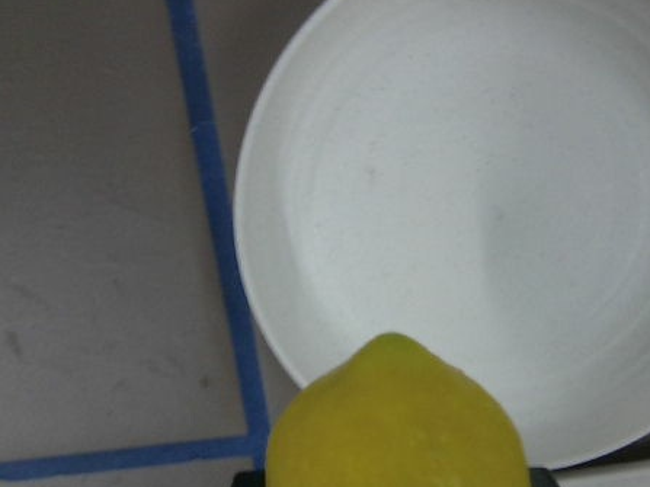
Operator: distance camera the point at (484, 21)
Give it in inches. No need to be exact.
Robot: Relative to the camera, the point at (484, 21) sits at a depth of 10 inches.
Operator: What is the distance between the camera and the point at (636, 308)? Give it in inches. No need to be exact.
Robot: In this image, the depth of the point at (636, 308) is roughly 11 inches.
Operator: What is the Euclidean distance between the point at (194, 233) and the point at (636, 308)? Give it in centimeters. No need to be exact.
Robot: The real-world distance between the point at (194, 233) and the point at (636, 308) is approximately 18 centimeters.
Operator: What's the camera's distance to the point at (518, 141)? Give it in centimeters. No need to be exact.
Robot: The estimated depth of the point at (518, 141) from the camera is 26 centimeters.
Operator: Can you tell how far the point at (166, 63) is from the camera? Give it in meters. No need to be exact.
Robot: From where the picture was taken, the point at (166, 63) is about 0.25 meters away.
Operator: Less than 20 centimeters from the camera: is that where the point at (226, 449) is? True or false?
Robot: false
